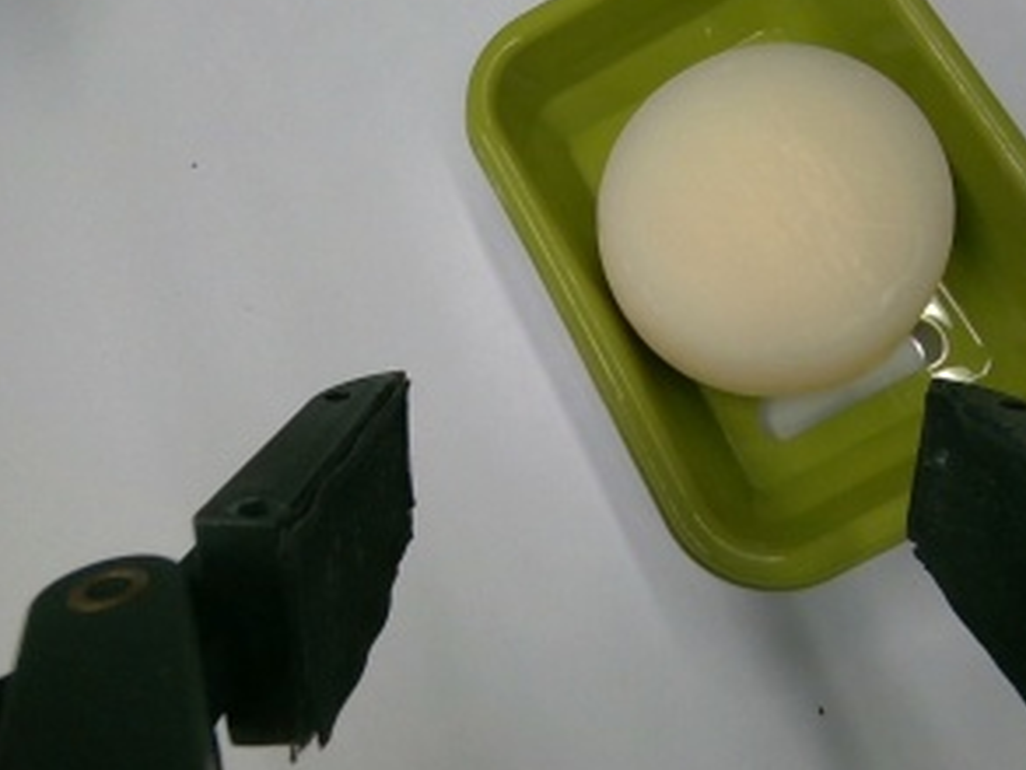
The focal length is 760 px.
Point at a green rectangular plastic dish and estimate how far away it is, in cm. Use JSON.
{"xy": [782, 509], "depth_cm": 15.7}
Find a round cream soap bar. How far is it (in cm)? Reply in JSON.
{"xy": [775, 194], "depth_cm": 13.6}
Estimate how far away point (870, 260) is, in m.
0.131
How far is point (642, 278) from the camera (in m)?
0.141
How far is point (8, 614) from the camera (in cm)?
19.9
